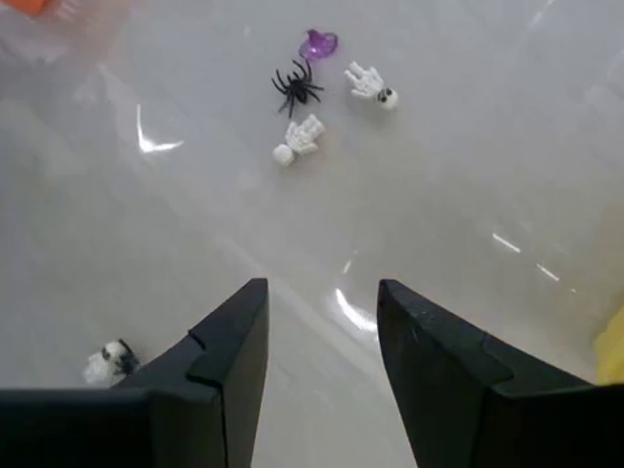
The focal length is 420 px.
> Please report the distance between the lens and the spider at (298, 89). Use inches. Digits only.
10.1
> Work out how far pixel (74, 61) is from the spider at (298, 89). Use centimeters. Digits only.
18.2
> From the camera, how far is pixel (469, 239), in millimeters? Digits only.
230
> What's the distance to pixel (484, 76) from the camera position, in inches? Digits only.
9.0
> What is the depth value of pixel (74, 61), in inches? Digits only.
12.1
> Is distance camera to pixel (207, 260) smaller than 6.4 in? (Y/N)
N
